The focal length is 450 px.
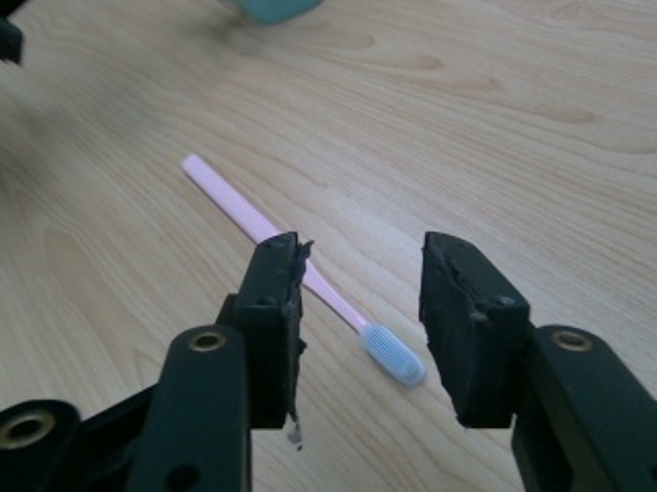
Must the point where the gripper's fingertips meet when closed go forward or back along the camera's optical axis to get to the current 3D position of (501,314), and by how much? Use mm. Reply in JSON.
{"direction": "back", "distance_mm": 41}

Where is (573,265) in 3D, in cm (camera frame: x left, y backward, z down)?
(-9.7, -17.7, 0.8)

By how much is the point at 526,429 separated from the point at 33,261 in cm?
30.5

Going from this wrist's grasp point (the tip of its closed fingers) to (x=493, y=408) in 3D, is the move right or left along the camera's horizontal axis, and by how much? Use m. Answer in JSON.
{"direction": "right", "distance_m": 0.021}

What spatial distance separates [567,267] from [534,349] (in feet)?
0.410

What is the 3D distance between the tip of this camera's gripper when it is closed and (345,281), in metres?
0.094

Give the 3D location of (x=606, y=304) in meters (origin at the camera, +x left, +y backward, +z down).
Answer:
(-0.104, -0.167, 0.022)

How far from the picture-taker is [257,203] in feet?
0.800

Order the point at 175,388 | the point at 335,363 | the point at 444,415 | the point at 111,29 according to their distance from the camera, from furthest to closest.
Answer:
the point at 111,29 → the point at 335,363 → the point at 444,415 → the point at 175,388

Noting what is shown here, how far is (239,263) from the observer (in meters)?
0.230

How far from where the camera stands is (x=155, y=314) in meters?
0.232

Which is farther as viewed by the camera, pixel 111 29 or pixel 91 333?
pixel 111 29

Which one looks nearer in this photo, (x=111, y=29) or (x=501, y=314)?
(x=501, y=314)

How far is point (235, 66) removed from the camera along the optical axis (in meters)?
0.307

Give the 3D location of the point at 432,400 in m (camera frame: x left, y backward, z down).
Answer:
(-0.040, -0.171, 0.059)

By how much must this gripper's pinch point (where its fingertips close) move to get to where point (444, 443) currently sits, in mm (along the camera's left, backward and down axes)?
(-34, -51, 66)

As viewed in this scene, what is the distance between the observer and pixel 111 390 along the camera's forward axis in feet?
0.720

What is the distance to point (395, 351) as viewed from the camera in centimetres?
17.8

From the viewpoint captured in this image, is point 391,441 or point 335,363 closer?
point 391,441

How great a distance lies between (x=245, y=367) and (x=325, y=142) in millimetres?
198

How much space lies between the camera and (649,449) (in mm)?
50

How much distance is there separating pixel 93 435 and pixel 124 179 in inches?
10.19

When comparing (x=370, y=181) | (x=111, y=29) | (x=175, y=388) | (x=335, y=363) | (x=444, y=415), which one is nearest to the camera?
(x=175, y=388)

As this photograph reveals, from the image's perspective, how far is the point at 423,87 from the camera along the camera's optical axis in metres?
0.244

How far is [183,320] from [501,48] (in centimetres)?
22.1

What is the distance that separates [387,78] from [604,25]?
11.2 cm

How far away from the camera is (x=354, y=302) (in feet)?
0.655
